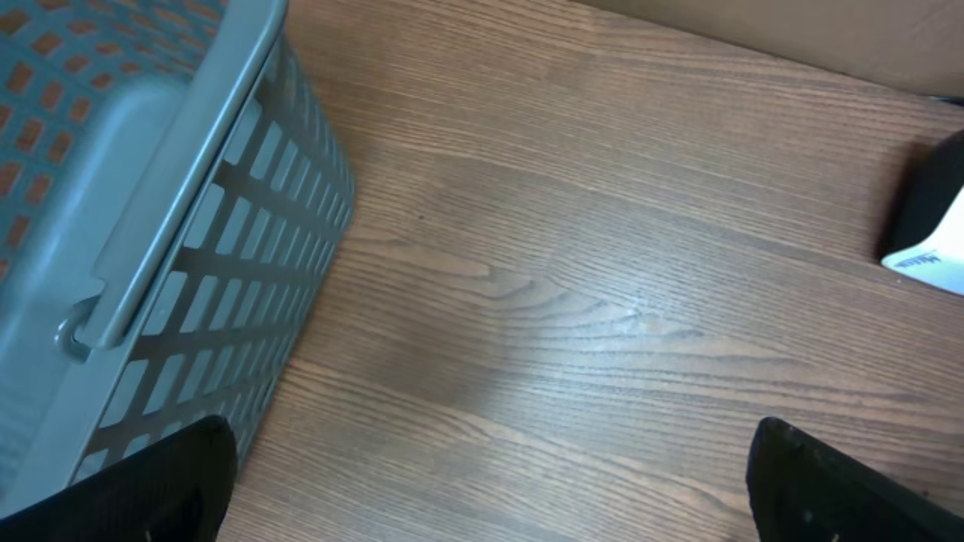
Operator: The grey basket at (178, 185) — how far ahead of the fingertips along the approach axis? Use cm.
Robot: Approx. 7.6 cm
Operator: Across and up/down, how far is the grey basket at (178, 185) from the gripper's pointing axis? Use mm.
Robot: 94 mm left, 30 mm up
